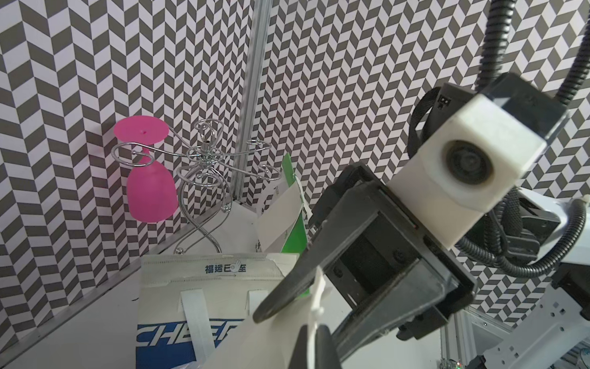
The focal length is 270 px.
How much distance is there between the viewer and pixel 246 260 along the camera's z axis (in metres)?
0.361

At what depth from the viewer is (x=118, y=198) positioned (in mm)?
532

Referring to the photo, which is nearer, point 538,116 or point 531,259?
point 538,116

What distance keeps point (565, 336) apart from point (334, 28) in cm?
67.6

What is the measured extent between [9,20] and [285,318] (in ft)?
1.410

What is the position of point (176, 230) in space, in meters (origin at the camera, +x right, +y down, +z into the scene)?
(-0.317, 0.119, 0.734)

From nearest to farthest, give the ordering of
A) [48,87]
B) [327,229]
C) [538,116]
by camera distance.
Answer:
[538,116], [327,229], [48,87]

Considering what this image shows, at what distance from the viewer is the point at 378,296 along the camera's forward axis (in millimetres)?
134

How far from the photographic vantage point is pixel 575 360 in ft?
2.207

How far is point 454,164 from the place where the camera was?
128 millimetres

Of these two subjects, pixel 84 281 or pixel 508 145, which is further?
pixel 84 281

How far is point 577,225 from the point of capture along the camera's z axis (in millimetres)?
232

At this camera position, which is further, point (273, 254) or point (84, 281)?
point (84, 281)

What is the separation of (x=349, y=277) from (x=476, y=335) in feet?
2.448

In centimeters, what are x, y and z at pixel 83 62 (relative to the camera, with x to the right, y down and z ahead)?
(-29.9, -16.2, 38.8)

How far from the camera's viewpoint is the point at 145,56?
1.523 feet

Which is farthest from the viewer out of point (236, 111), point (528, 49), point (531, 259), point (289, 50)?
point (236, 111)

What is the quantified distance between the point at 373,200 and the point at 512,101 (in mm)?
77

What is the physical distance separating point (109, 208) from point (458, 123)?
23.31 inches

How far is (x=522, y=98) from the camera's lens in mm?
105

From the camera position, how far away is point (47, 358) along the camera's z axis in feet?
1.464

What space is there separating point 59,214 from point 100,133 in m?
0.137

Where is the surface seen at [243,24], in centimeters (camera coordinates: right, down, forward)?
(-12.2, -36.2, 64.8)
